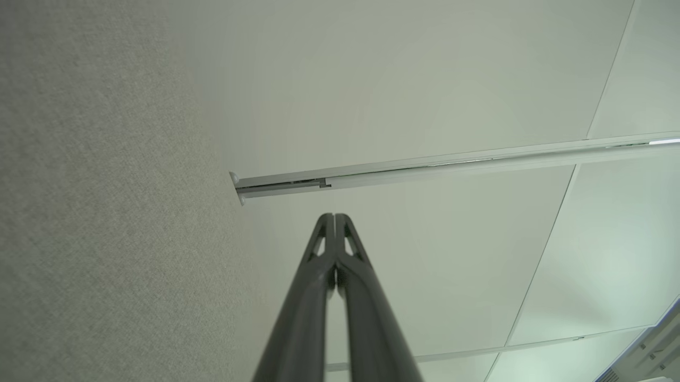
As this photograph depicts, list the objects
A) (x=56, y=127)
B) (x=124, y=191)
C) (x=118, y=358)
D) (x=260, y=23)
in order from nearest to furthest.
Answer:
(x=56, y=127) → (x=118, y=358) → (x=124, y=191) → (x=260, y=23)

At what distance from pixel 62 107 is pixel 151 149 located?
7.6 centimetres

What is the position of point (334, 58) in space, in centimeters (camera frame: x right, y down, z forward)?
(-1.1, -28.0, 50.2)

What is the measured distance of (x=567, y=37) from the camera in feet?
1.62

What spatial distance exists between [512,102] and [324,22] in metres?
0.43

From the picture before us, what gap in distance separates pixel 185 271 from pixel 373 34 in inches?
19.60

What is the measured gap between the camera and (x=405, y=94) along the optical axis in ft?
1.80

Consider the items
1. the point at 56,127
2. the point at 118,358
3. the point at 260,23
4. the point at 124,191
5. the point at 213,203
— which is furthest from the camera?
the point at 260,23

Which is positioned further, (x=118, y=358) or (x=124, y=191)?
(x=124, y=191)

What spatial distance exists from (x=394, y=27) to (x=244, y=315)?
1.822 ft

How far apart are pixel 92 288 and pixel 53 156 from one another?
0.08 metres

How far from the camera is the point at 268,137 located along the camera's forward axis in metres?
0.59

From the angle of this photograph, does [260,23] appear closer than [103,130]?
No

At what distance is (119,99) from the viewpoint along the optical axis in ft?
0.63

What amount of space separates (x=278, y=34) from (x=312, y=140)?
0.21 m

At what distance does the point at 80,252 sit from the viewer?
14.6 centimetres

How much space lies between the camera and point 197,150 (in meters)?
0.30

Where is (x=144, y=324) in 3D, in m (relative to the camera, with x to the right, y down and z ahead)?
(-0.145, 0.091, 0.186)

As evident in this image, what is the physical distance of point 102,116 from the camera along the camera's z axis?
0.571 ft

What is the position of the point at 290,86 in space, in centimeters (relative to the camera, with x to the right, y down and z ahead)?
(-10.2, -23.6, 52.7)

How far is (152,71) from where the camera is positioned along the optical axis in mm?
238

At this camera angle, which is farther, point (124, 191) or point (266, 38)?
point (266, 38)

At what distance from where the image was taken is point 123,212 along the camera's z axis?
7.14 inches
